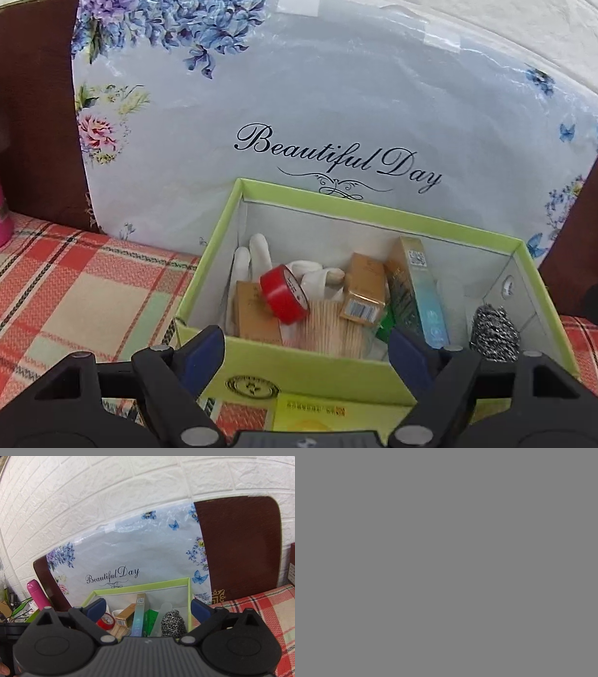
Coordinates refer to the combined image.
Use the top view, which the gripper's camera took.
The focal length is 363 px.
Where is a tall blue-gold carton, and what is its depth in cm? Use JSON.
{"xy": [423, 298], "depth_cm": 27.1}
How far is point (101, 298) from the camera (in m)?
0.288
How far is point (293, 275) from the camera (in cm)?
32.9
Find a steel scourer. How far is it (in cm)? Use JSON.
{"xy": [493, 327], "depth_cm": 26.7}
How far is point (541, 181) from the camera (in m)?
0.280
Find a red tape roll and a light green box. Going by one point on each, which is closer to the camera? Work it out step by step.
Red tape roll: at (284, 293), depth: about 26.9 cm
Light green box: at (311, 369), depth: about 19.6 cm
Compare the depths: 19.6 < 26.9
Closer to the camera: light green box
